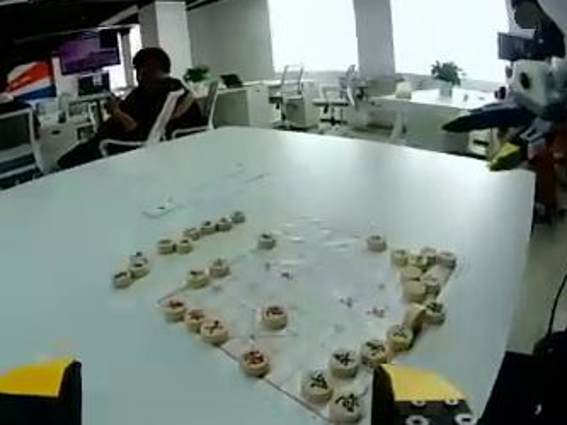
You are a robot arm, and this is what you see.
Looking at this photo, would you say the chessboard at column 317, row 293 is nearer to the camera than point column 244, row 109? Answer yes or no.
Yes.
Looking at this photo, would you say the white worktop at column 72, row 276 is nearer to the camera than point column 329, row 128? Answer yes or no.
Yes.
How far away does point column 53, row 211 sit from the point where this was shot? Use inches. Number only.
25.9
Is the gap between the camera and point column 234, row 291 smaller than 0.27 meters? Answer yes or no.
No.
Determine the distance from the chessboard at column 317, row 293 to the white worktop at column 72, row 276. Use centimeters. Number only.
33.1
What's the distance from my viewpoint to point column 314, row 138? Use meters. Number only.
1.172
